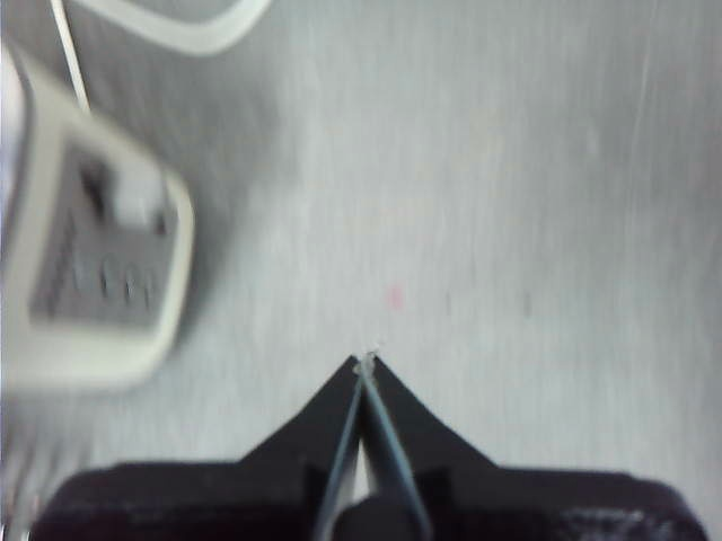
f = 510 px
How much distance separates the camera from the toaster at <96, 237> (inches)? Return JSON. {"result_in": 9.7}
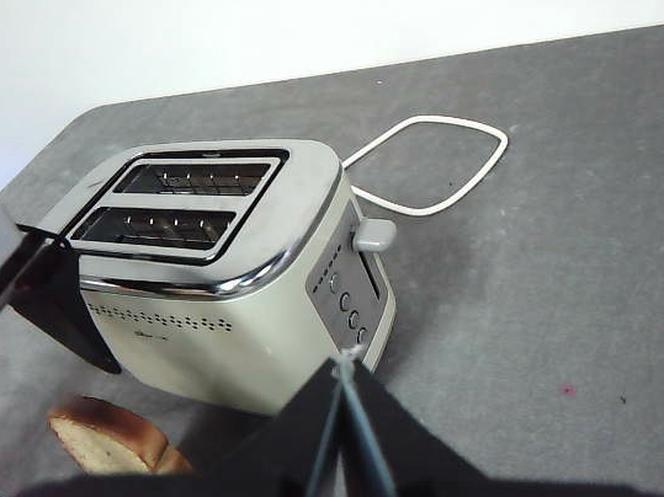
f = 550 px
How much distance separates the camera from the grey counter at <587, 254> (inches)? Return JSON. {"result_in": 18.8}
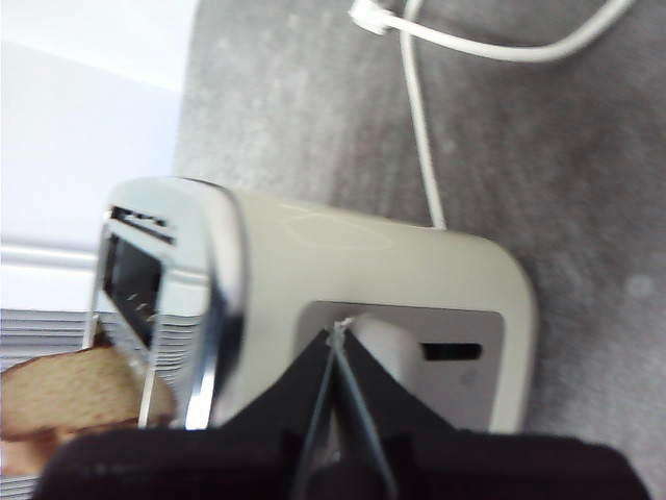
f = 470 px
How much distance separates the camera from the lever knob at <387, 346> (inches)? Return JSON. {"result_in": 5.9}
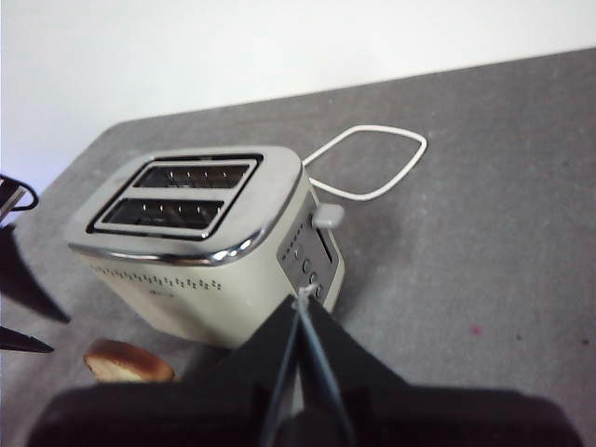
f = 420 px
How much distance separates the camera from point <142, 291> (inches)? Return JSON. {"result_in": 16.6}
